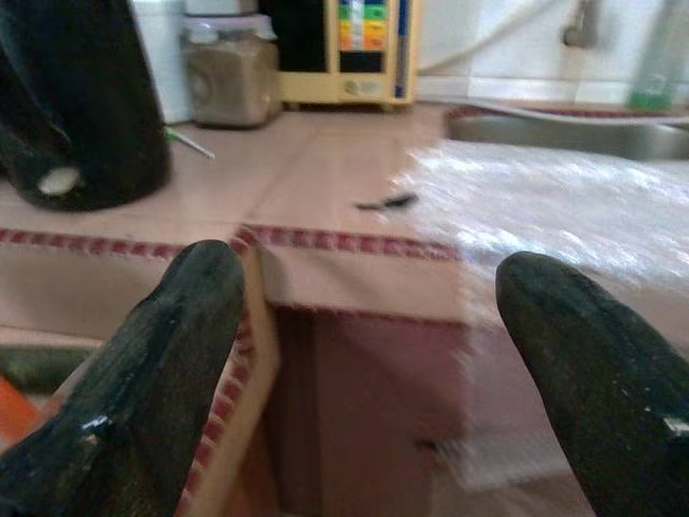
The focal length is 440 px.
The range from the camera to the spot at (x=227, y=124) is 62.3 centimeters.
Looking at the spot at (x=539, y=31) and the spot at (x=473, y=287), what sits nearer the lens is the spot at (x=473, y=287).
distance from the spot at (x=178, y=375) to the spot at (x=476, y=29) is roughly 83.2 centimeters
